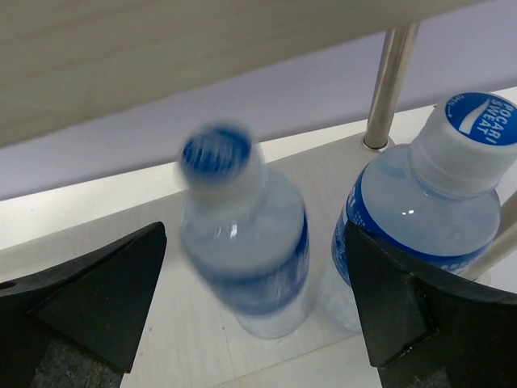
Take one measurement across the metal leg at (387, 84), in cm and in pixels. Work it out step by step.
True span ~ 2.3 cm
Opposite edges: (376, 81), (401, 88)
Span in the image = sqrt((401 - 376)**2 + (88 - 81)**2) = 26 px
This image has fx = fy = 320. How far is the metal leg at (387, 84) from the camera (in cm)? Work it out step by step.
Distance from the camera = focal length * true span / span in the image = 320 * 2.3 / 26 = 28.3 cm
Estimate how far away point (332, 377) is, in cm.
26.2
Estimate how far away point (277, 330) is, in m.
0.245
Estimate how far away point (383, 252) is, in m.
0.103
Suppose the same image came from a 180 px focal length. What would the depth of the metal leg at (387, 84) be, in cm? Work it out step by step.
Distance from the camera = focal length * true span / span in the image = 180 * 2.3 / 26 = 15.9 cm
